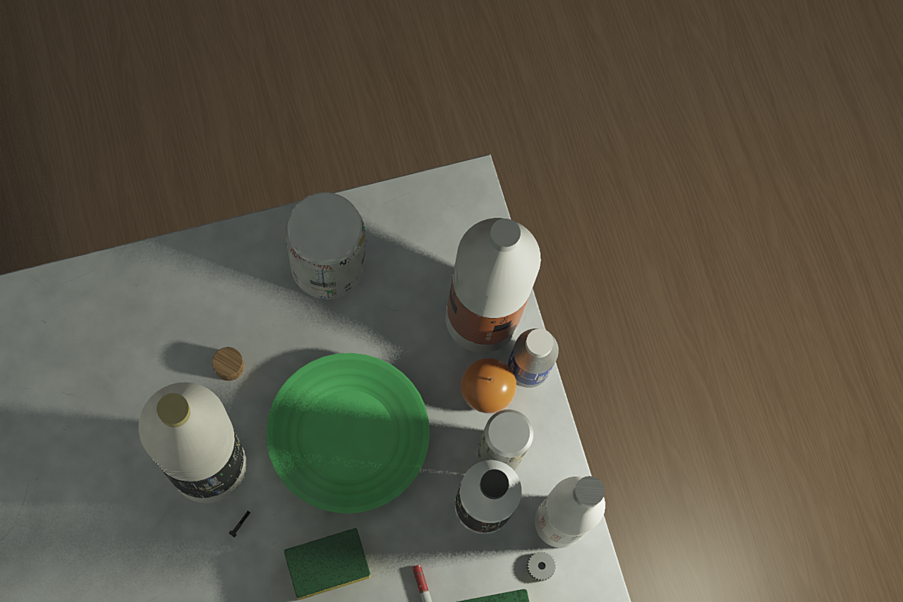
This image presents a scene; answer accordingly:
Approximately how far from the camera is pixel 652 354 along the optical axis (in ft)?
7.771

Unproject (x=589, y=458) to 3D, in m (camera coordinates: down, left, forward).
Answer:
(0.256, -0.224, 2.313)

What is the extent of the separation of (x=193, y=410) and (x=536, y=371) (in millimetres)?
421

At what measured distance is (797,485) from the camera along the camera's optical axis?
7.608 ft

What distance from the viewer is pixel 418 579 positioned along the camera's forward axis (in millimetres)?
1610

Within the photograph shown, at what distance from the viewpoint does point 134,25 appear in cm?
248.6

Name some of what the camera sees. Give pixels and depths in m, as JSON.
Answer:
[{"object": "cylinder", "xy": [228, 364], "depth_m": 1.654}, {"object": "can", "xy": [506, 438], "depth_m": 1.535}]

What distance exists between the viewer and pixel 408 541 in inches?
64.23

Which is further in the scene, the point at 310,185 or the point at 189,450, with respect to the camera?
the point at 310,185

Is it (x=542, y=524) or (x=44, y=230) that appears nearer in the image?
(x=542, y=524)

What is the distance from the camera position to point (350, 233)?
5.200ft

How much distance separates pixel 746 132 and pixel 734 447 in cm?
56.1

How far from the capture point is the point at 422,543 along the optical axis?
64.24 inches

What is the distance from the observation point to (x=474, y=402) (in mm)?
1637

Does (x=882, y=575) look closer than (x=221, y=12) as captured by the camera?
Yes

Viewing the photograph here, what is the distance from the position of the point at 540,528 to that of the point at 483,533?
7.1 cm

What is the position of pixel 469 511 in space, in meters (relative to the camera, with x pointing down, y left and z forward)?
(0.227, -0.019, 1.534)

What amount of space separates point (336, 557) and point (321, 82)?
1115mm
